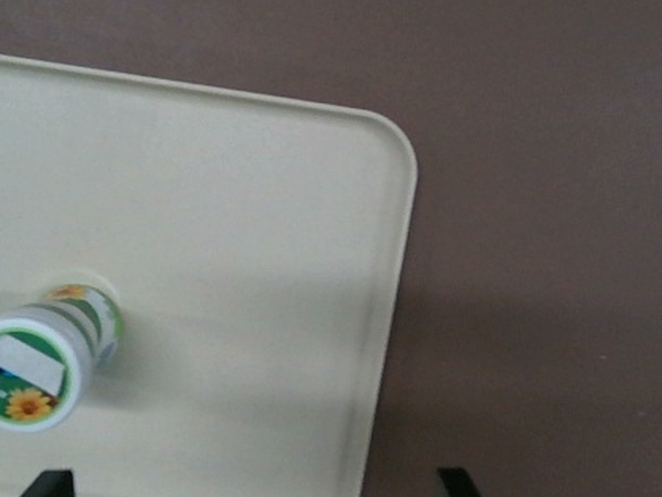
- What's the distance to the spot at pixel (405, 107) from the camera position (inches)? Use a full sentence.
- The range from the camera to the spot at pixel (405, 107) is 13.7 inches.
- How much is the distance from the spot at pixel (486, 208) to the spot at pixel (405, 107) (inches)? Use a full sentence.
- The spot at pixel (405, 107) lies at a distance from the spot at pixel (486, 208) of about 3.0 inches.
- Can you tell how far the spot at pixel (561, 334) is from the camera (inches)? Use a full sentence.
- Relative to the camera, the spot at pixel (561, 334) sits at a depth of 14.8 inches.
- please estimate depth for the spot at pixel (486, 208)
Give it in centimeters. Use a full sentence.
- The spot at pixel (486, 208) is at a depth of 36.1 centimeters.
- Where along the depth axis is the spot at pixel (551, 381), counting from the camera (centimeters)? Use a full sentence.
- From where the picture was taken, the spot at pixel (551, 381) is about 38.1 centimeters away.
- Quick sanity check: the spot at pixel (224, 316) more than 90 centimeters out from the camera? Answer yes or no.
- No.
